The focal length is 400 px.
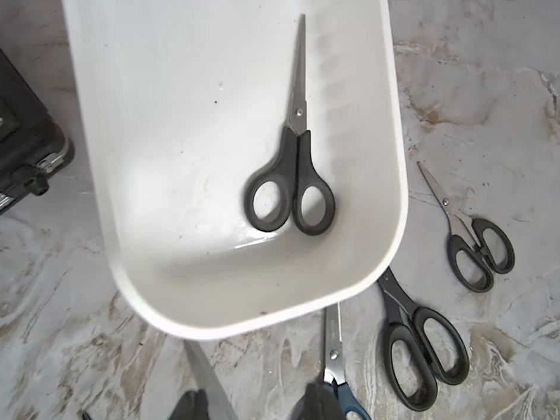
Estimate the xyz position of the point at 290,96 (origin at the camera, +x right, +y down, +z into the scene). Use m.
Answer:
(0.007, -0.076, 0.278)

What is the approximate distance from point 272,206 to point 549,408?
295 millimetres

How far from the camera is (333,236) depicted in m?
0.268

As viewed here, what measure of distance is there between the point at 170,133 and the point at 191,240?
6.7 centimetres

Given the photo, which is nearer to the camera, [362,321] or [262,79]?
[262,79]

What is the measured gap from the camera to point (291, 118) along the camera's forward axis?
279 millimetres

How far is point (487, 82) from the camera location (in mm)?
383

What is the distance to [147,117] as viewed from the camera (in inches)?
9.65

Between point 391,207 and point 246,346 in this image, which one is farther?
point 246,346

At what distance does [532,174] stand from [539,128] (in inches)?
1.76

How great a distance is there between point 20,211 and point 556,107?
485 mm

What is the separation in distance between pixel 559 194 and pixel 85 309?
0.424 meters

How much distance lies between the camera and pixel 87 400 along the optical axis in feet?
0.938

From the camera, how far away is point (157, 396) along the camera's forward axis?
296 millimetres

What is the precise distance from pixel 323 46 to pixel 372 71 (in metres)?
0.046

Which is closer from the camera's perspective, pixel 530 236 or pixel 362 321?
pixel 362 321

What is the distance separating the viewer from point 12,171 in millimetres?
240

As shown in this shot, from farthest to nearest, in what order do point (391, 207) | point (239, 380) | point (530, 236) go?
point (530, 236) → point (239, 380) → point (391, 207)

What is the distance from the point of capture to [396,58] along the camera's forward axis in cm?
36.5

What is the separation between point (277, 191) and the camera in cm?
27.9

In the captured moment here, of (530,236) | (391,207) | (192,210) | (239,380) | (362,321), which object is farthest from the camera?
(530,236)

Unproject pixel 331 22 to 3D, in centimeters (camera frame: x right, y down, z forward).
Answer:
(3.3, -11.6, 25.6)

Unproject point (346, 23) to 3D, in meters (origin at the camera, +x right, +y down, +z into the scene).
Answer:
(0.041, -0.111, 0.248)
